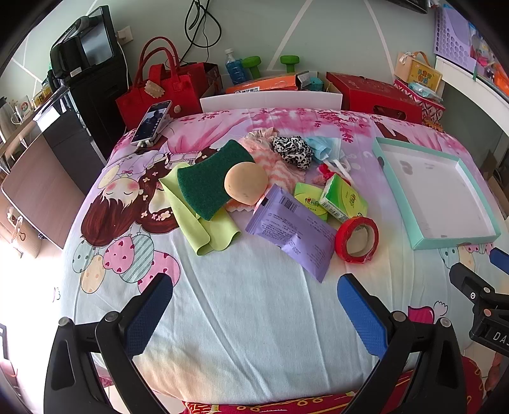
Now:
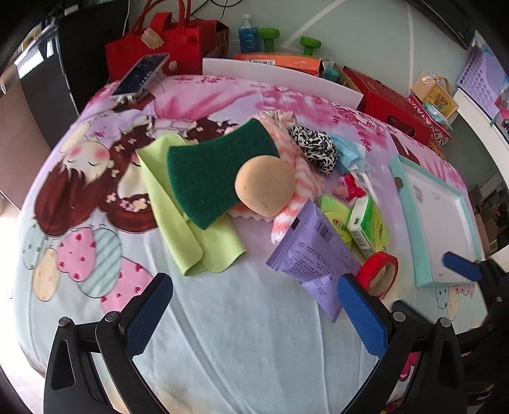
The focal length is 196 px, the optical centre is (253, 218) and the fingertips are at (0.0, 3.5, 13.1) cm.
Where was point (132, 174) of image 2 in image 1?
[158, 196]
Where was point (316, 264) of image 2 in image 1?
[282, 226]
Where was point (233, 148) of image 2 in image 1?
[220, 163]
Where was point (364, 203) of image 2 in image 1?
[331, 180]
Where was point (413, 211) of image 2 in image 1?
[395, 182]
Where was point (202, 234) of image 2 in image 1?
[209, 226]
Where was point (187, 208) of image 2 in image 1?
[196, 208]
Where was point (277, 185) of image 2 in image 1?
[252, 180]
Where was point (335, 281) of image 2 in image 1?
[305, 240]
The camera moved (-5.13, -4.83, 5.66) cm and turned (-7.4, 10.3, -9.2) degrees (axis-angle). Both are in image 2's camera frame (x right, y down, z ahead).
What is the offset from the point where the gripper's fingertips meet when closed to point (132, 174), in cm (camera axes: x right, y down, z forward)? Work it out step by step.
Match in image 1: (158, 196)
Lens distortion: too large to triangulate
Estimated depth ≈ 20.1 cm
Right of the camera ≈ -14.7 cm
Down from the camera ≈ -5.5 cm
Offset = (right, down, depth) - fingertips = (-14.7, -5.5, 20.1) - (0.0, 3.5, 13.1) = (-14.7, -9.0, 7.0) cm
Between the fingers? no
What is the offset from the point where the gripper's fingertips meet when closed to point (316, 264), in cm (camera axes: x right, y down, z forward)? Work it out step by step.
Match in image 1: (282, 226)
Lens distortion: small
Without the rotation = (282, 226) rotated by (7.4, -10.3, 9.2) degrees = (247, 202)
Disparity in x = 247 - 316 = -69 px
Pixels from centre = 247 - 253 = -6 px
Depth = (focal length * move right - pixels from centre * move ahead) / disparity = (196 * (-5.13) - (-6) * 5.66) / (-69) = (-1005.48 - (-33.96)) / (-69) = -971.52 / (-69) = 14.1 cm
Right of the camera ≈ 4.8 cm
Down from the camera ≈ 3.4 cm
Offset = (right, down, depth) - fingertips = (4.8, 3.4, 14.1) - (0.0, 3.5, 13.1) = (4.8, -0.1, 1.0) cm
Between the fingers? maybe
